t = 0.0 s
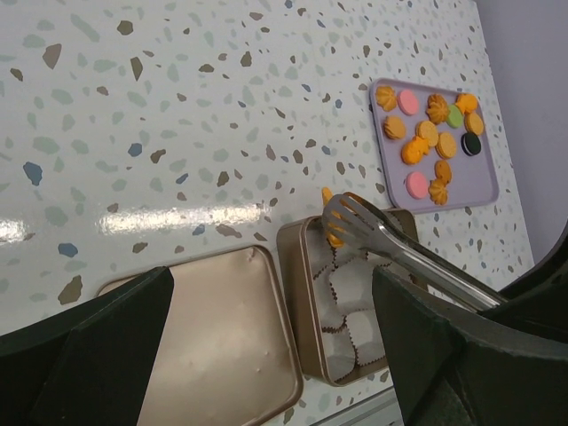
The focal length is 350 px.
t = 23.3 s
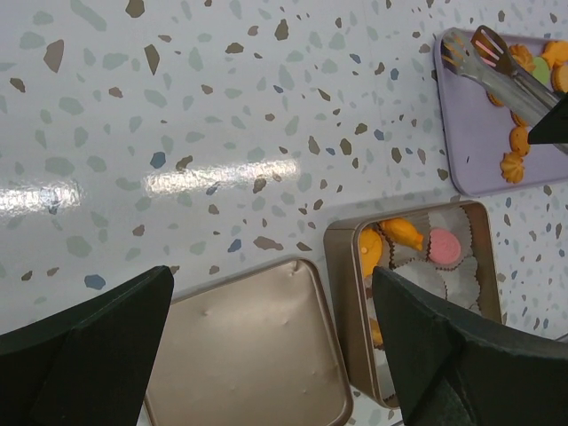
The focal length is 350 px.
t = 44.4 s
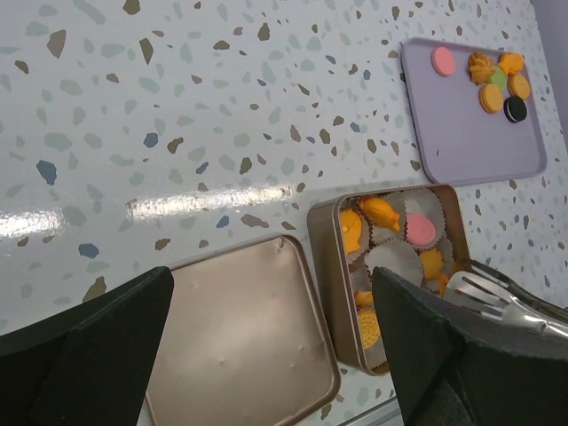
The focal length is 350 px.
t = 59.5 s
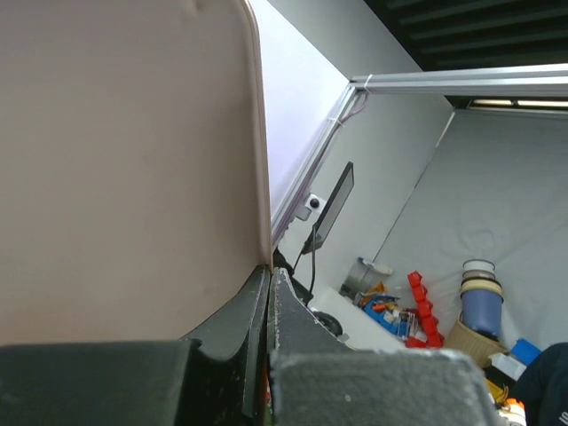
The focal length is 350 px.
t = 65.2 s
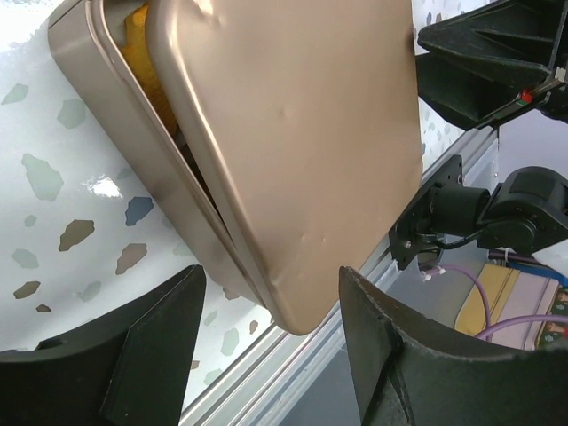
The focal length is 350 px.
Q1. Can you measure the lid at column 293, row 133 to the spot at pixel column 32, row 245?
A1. 0.129 m.

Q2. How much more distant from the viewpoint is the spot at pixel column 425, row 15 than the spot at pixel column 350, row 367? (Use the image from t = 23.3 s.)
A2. 0.086 m.

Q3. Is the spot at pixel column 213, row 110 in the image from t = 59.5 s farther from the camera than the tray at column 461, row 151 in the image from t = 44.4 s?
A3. No.

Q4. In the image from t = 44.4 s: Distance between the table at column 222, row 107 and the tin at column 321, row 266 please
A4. 0.199 m.

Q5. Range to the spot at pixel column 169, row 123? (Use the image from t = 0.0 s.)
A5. 0.371 m.

